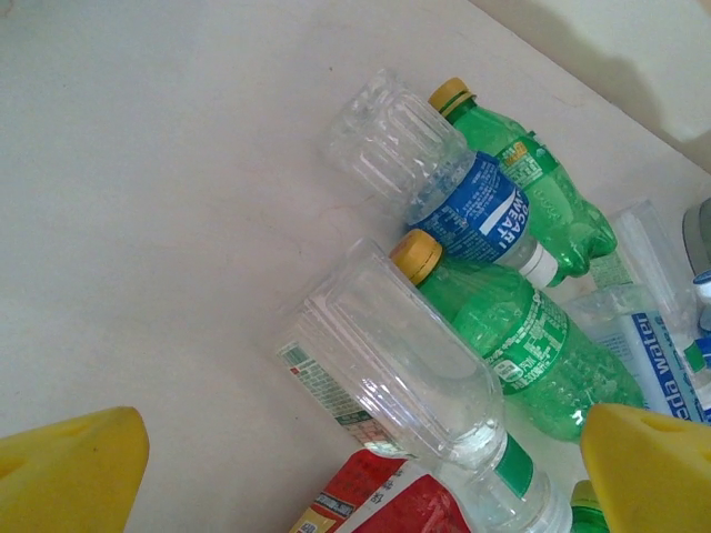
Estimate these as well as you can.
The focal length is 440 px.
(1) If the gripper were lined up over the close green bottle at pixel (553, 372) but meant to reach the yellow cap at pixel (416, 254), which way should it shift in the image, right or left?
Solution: left
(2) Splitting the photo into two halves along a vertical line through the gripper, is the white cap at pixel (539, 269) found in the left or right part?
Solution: right
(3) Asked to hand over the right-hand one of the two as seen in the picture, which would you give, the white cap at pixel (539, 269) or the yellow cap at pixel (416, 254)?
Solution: the white cap
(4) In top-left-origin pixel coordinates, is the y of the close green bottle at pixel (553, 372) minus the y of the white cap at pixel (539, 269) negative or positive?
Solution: positive
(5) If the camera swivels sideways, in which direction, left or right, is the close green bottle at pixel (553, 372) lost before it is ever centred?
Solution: left
